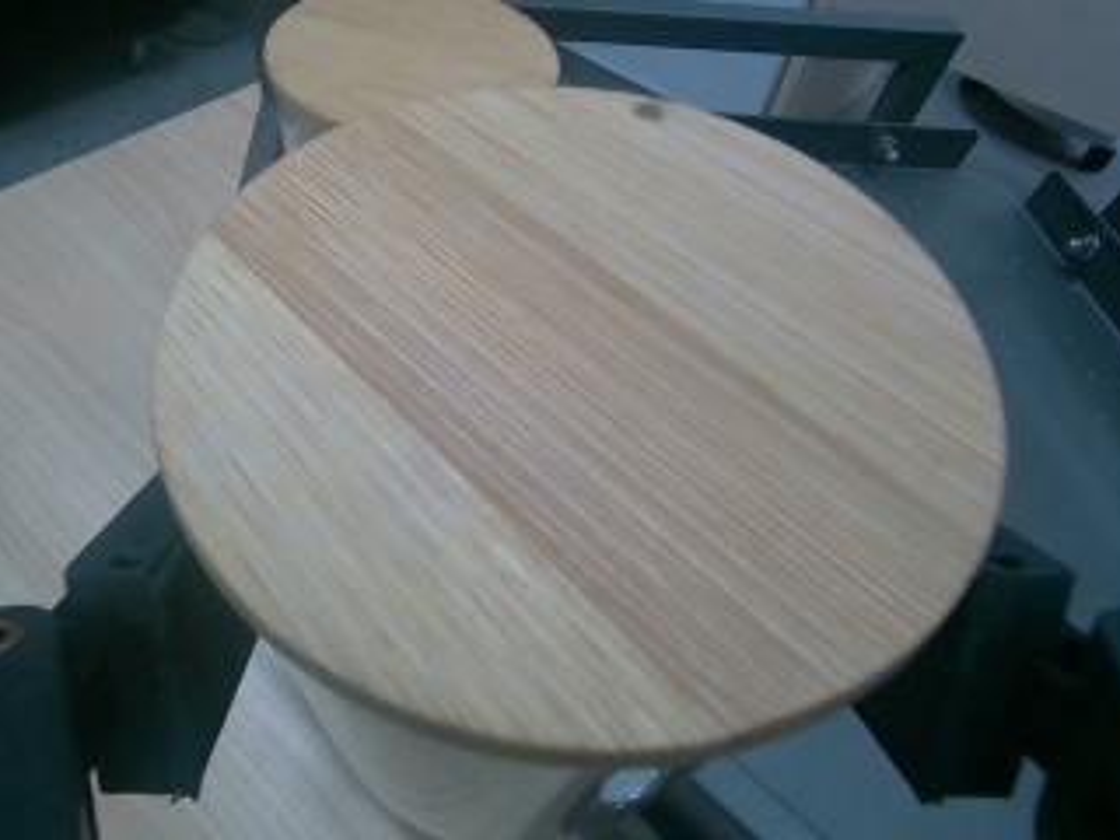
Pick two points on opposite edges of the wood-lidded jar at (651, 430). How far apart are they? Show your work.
Real span ≈ 7.1 cm
Endpoints: (156, 402), (1005, 451)
Span in the image = √((1005 - 156)² + (451 - 402)²) = 850 px
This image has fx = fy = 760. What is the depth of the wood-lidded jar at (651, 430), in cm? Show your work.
Depth = focal length · real span / span in the image = 760 · 7.1 / 850 = 6.3 cm
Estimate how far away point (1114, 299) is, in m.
0.241
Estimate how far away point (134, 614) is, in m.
0.067
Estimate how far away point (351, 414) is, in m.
0.064
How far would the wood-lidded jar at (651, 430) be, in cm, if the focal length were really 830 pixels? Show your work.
Depth = focal length · real span / span in the image = 830 · 7.1 / 850 = 6.9 cm
